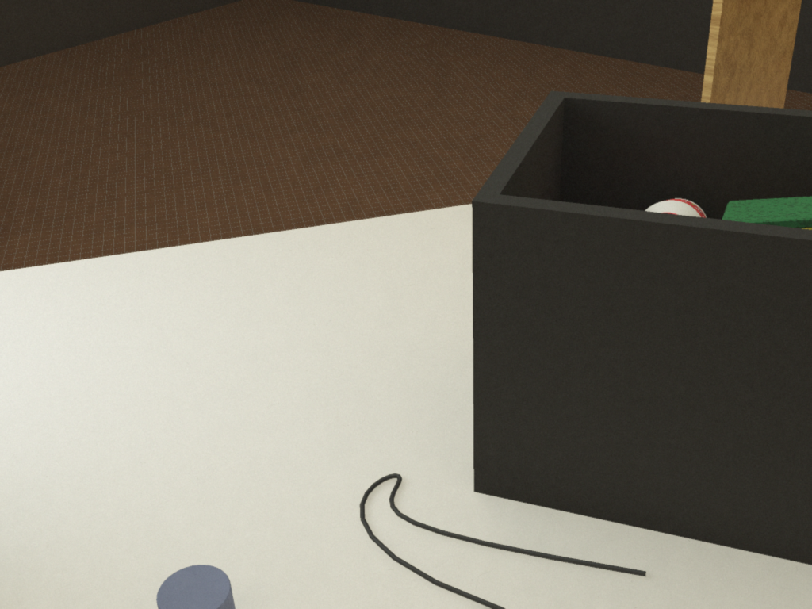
Estimate the real-world distance between pixel (424, 50) and pixel (580, 514). No need to be exact. -> I get 135 in.
Estimate the real-world distance between pixel (224, 549) and pixel (468, 423). No need to be exact. -> I get 8 in.
Estimate the real-world distance between pixel (562, 465) and pixel (579, 73). No need to be exact. -> I get 122 in.
ok so pixel (388, 132) and pixel (424, 50), which one is further away from the camera in this shot -> Pixel (424, 50), by depth.
Say the depth of pixel (224, 549). No need to be exact. -> Somewhere near 24 in.
What's the camera's distance to pixel (468, 423)? No need to be exact. -> Estimated at 29 in.
